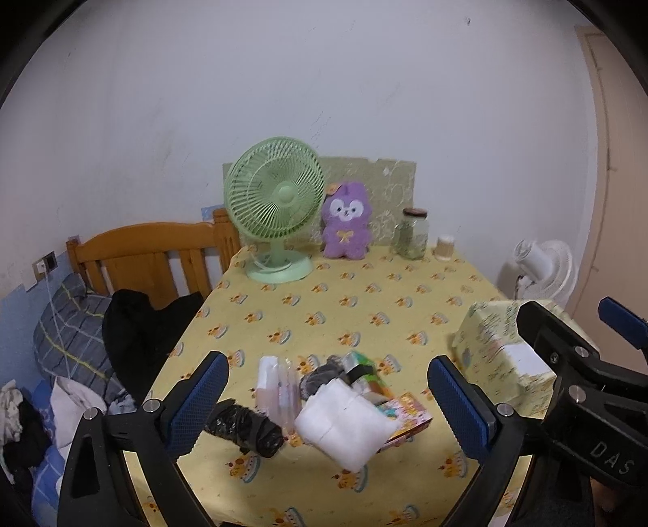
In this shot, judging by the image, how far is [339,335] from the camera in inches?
16.25

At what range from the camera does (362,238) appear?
0.674 meters

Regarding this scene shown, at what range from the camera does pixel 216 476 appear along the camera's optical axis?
0.190m

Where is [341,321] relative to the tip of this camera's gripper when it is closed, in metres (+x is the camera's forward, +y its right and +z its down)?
(0.318, 0.027, 0.034)

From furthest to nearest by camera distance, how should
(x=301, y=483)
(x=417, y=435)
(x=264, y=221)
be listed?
1. (x=264, y=221)
2. (x=417, y=435)
3. (x=301, y=483)

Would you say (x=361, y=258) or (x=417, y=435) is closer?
(x=417, y=435)

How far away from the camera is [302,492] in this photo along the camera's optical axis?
0.185 metres

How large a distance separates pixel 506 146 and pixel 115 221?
1.496 m

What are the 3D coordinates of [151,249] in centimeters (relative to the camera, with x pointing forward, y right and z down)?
(74.2, -63.7, -12.6)

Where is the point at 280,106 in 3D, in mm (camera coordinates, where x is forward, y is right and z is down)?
(581, -133, -512)

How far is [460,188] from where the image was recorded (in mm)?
699

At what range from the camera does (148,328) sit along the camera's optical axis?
0.668m

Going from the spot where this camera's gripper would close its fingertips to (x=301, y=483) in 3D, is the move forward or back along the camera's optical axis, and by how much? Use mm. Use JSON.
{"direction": "forward", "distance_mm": 64}

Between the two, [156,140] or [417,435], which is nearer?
[417,435]

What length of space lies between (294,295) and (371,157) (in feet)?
1.527

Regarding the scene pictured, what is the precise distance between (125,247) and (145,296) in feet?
0.822

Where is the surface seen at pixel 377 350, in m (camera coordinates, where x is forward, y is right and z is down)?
(0.378, 0.080, 0.106)

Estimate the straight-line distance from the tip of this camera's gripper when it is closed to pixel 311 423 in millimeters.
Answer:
148

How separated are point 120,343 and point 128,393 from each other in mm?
157

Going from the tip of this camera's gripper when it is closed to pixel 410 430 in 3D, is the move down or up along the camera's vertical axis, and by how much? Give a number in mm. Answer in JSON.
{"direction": "down", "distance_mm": 128}

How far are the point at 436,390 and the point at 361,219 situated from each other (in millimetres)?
608

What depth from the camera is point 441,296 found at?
0.517 meters

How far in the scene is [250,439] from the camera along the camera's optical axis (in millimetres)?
206

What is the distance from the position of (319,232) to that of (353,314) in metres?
0.385

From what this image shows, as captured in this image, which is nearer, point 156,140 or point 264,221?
point 264,221

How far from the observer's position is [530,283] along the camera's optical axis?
0.685m

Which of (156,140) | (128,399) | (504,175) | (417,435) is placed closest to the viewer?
(417,435)
